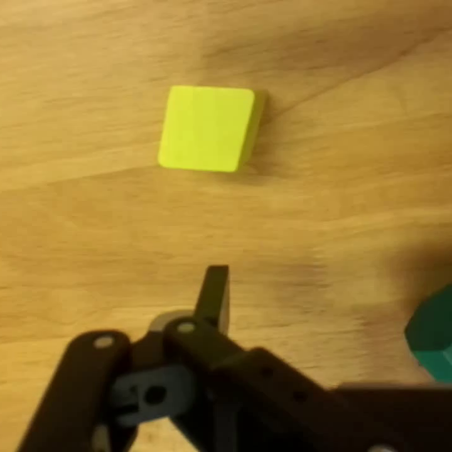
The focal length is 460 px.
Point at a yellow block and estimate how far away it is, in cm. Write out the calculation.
Position in the image: (207, 129)
Opposite edges: (208, 171), (216, 86)
Apparent span = sqrt((216 - 208)^2 + (171 - 86)^2) = 85 px
Real span: about 2.9 cm
Distance from the camera = focal length * real span / apparent span = 460 * 2.9 / 85 = 15.7 cm
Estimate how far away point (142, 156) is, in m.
0.199
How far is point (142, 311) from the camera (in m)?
0.221
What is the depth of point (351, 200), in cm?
19.3
